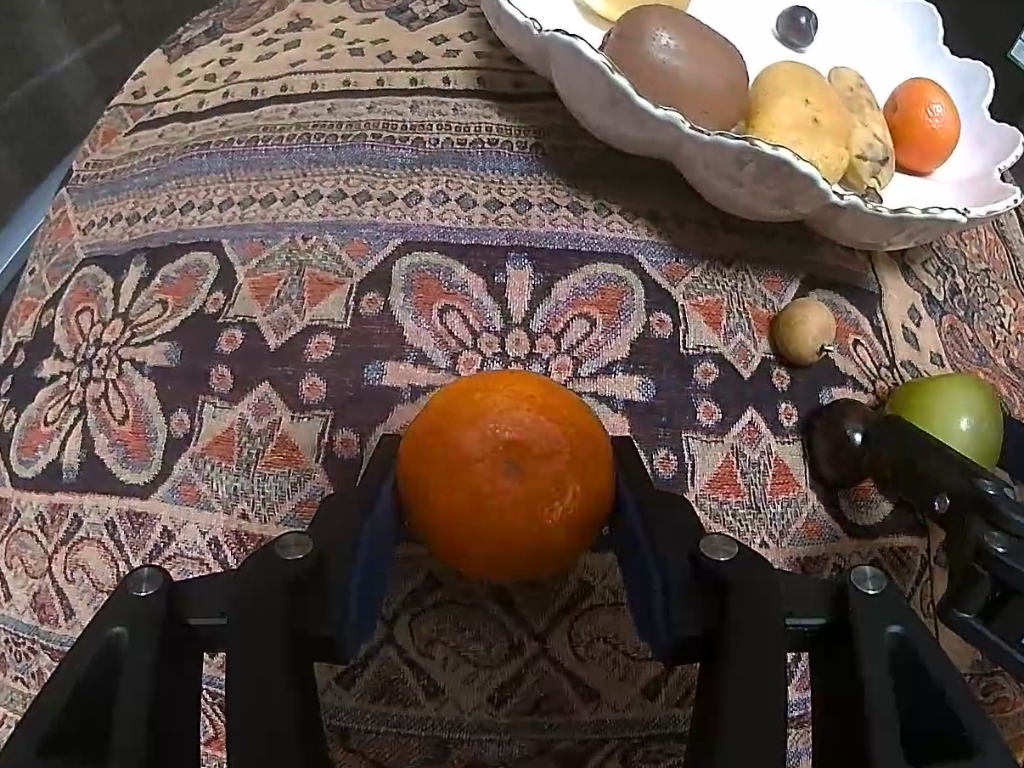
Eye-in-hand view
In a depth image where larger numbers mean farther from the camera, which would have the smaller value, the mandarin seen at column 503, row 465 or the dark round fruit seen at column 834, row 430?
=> the mandarin
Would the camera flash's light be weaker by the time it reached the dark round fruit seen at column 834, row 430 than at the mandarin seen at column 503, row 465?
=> yes
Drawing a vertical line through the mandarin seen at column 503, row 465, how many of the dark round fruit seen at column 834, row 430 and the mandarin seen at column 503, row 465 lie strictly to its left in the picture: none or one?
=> none
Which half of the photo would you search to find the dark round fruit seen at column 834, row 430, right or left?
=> right
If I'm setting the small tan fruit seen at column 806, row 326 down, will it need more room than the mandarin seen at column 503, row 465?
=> no
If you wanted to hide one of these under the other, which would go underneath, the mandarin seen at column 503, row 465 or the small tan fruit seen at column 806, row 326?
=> the small tan fruit
